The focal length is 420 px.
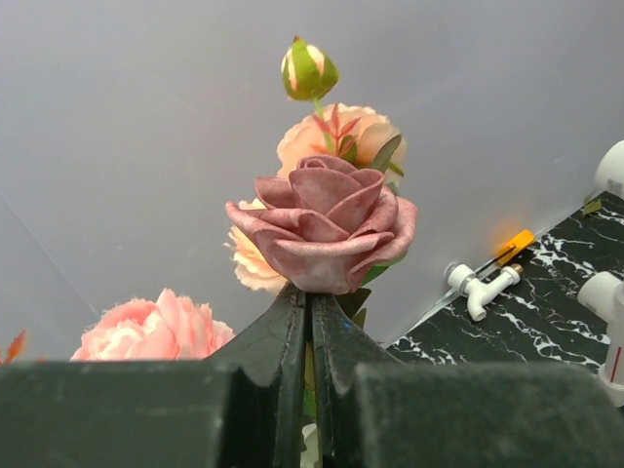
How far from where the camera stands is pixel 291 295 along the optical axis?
0.405 ft

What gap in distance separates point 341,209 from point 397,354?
0.503 m

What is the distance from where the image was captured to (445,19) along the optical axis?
425 mm

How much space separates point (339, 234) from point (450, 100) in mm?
418

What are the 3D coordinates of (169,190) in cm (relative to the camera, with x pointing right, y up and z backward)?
(-11.9, 3.6, -35.2)

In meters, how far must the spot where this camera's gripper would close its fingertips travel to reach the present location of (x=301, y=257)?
0.037

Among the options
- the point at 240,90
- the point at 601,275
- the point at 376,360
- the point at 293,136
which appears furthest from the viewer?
the point at 601,275

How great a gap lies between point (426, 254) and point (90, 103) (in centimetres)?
43.8

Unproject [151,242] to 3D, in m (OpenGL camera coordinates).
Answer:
(-0.138, -0.007, -0.363)

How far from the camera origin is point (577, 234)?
650 mm

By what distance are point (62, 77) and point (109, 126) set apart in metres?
0.042

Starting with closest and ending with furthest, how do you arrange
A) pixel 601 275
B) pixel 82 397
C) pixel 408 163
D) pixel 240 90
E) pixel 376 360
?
pixel 82 397 < pixel 376 360 < pixel 240 90 < pixel 601 275 < pixel 408 163

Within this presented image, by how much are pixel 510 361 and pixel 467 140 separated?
11.10 inches

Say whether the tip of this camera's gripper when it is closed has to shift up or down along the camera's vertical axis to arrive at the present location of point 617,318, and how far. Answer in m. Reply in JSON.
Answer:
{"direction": "down", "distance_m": 0.055}

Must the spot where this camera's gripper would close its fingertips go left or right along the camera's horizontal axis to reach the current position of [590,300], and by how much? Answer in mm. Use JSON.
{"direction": "right", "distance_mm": 259}

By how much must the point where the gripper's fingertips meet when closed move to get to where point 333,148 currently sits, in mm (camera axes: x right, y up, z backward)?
(13, 63, -71)

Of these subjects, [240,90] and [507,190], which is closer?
[240,90]

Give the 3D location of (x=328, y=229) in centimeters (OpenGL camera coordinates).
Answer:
(0.4, 0.1, -11.4)

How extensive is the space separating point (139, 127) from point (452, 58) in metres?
0.328

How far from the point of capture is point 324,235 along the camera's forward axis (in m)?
0.115

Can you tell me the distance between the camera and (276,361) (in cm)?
7.8

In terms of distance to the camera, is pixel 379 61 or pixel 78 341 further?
pixel 379 61

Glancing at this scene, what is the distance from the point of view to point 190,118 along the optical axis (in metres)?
0.338

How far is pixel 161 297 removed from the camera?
172 mm

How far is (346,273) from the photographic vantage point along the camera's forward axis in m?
0.119

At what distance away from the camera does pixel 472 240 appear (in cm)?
61.6

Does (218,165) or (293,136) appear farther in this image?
(218,165)
